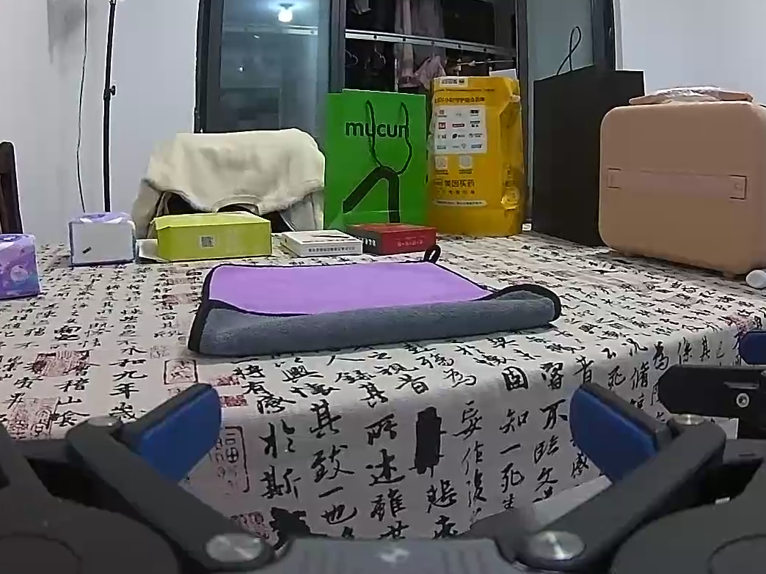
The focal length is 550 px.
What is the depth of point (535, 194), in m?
1.145
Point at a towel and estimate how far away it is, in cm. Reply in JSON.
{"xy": [267, 173], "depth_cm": 173.2}
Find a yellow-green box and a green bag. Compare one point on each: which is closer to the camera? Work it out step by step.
Yellow-green box: at (230, 232), depth ≈ 77.4 cm
Green bag: at (377, 140), depth ≈ 97.3 cm
Comparison: 77.4 < 97.3
Closer: yellow-green box
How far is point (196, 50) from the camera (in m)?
2.129
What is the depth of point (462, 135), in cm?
102.6
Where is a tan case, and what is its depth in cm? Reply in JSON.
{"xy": [699, 183], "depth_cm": 66.7}
